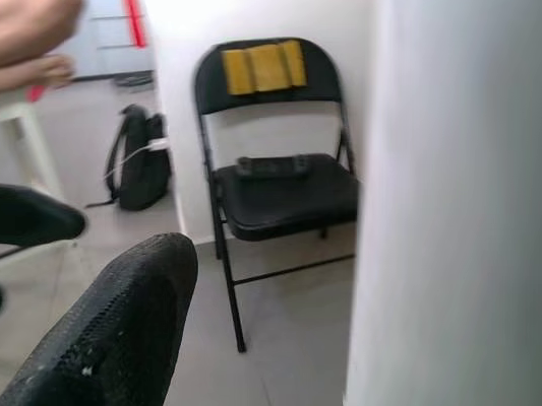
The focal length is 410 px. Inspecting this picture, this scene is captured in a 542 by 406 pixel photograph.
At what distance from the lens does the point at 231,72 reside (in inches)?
41.04

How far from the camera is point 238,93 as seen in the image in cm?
105.3

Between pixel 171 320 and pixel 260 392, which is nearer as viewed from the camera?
pixel 171 320

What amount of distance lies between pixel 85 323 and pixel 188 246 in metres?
0.040

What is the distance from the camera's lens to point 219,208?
105.5 cm

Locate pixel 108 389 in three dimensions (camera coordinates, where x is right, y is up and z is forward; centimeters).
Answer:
(-2.5, -2.8, 6.4)

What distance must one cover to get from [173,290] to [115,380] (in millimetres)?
22

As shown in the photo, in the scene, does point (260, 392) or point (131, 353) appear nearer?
point (131, 353)

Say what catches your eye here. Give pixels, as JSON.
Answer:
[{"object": "backpack", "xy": [145, 173]}, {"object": "leg", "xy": [495, 199]}]

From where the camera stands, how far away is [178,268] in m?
0.090

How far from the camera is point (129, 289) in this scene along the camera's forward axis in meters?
0.072

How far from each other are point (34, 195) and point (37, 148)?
2.810 feet

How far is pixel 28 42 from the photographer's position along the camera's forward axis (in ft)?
2.869

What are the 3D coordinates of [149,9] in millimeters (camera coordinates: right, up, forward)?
(-292, 468, 991)

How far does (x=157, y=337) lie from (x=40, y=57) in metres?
1.010

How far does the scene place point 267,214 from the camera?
952 mm

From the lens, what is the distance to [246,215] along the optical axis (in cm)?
95.3
